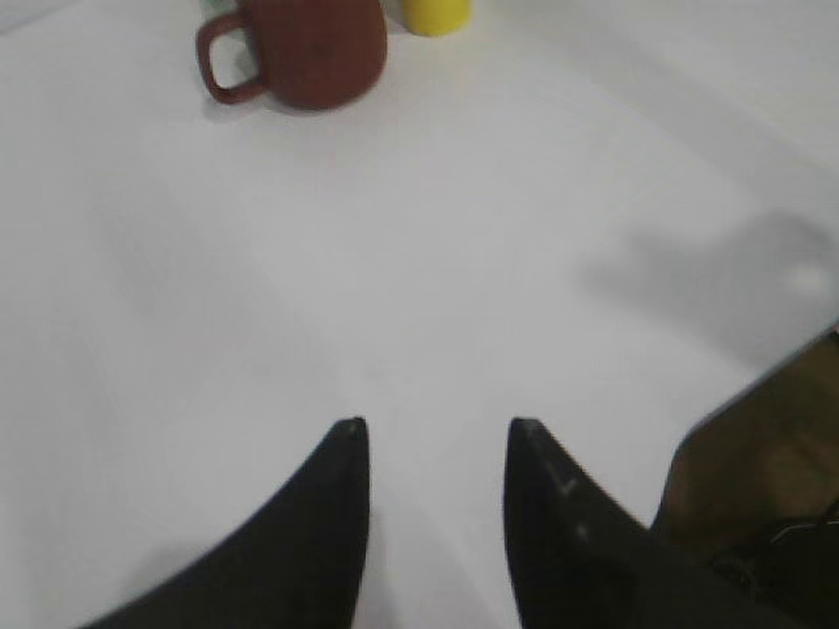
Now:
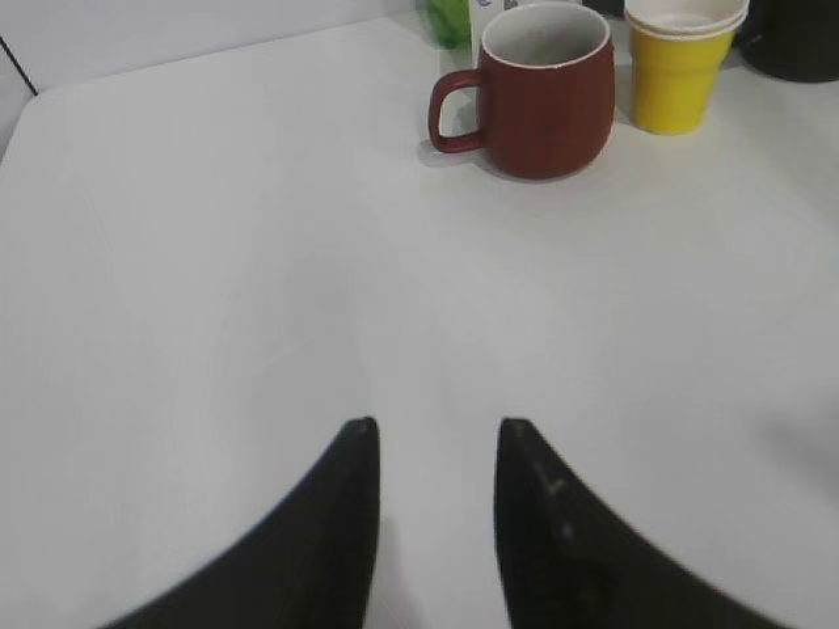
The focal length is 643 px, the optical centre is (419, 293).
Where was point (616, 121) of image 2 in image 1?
[391, 32]
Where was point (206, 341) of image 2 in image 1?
[27, 368]
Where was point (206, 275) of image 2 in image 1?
[5, 300]
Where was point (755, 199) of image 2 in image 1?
[531, 81]
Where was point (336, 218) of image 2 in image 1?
[133, 200]
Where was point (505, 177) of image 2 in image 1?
[299, 114]
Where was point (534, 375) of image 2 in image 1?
[376, 299]
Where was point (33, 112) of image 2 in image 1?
out of view
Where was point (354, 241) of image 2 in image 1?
[161, 219]
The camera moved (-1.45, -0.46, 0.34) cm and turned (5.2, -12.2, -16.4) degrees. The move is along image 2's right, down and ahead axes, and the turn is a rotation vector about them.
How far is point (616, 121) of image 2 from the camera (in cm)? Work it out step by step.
In image 1: (391, 32)
Lens distortion: small
Without the rotation = (391, 32) rotated by (-5.2, 12.2, 16.4) degrees = (593, 114)
Shift in x = 593 - 616 = -23 px
Pixels from centre = 593 - 419 = 174 px
Depth = (focal length * move right - pixels from centre * move ahead) / shift = (643 * (-1.45) - 174 * 0.34) / (-23) = (-932.35 - 59.16) / (-23) = -991.51 / (-23) = 43.1 cm
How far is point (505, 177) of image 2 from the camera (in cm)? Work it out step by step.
In image 1: (299, 114)
Lens distortion: small
Without the rotation = (299, 114) rotated by (-5.2, 12.2, 16.4) degrees = (482, 170)
Shift in x = 482 - 505 = -23 px
Pixels from centre = 482 - 419 = 63 px
Depth = (focal length * move right - pixels from centre * move ahead) / shift = (643 * (-1.45) - 63 * 0.34) / (-23) = (-932.35 - 21.42) / (-23) = -953.77 / (-23) = 41.5 cm
